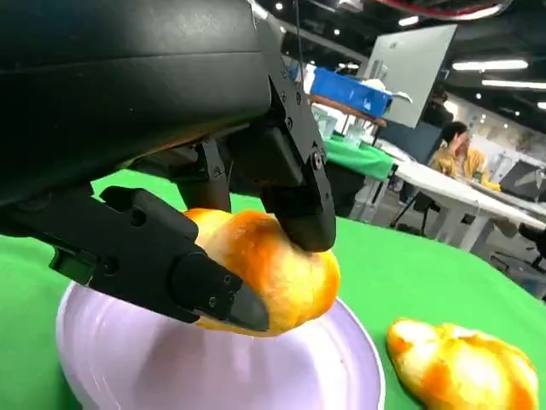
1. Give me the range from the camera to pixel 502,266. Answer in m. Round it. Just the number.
2.84
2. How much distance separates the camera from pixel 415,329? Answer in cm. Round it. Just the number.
26
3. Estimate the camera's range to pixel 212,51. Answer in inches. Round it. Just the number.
3
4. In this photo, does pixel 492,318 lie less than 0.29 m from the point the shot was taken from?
No
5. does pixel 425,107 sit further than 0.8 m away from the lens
Yes
